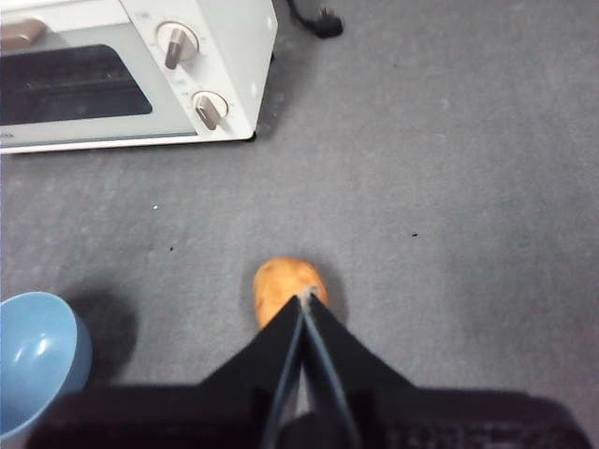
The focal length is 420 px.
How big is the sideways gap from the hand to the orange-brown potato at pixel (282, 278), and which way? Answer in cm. Left: 2.0 centimetres
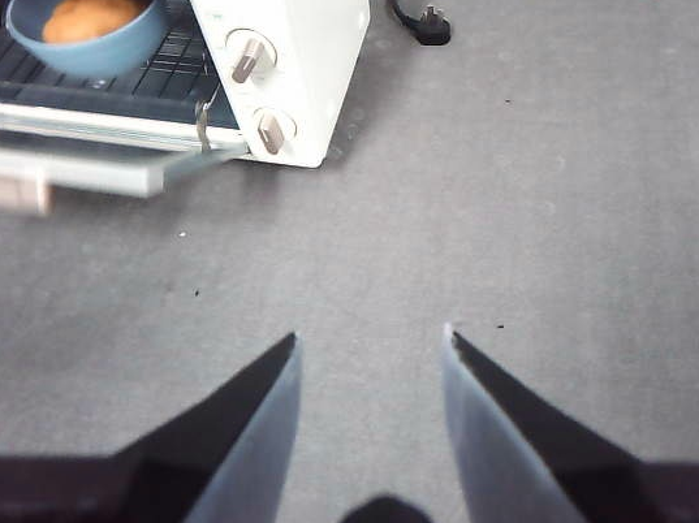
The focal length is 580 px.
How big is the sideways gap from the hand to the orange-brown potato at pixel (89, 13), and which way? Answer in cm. Left: 22.1 centimetres
